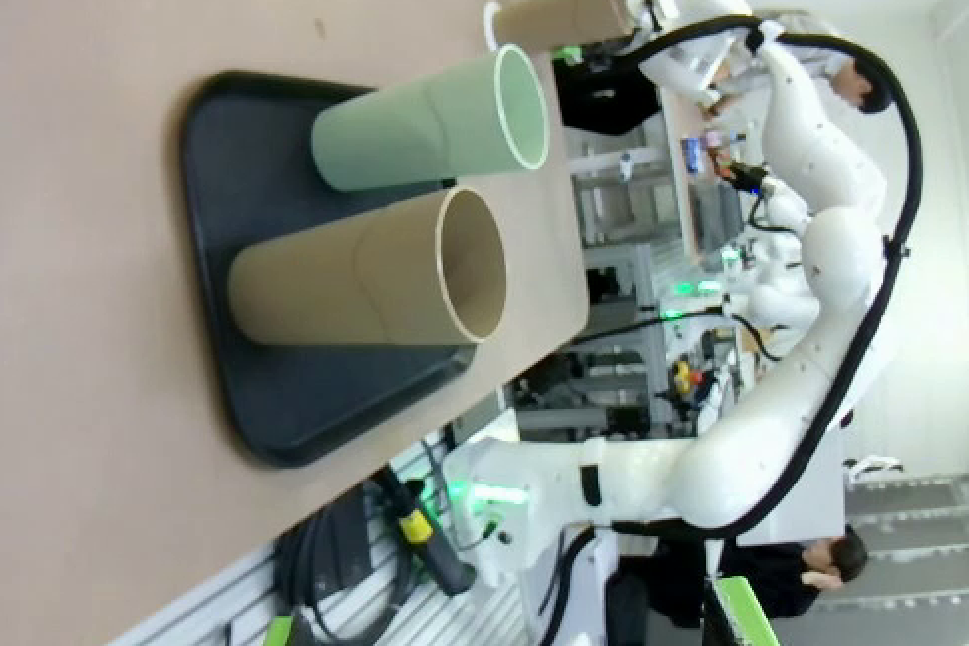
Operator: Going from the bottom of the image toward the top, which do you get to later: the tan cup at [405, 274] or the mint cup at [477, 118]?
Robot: the mint cup
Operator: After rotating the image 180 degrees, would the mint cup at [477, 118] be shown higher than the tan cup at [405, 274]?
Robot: no
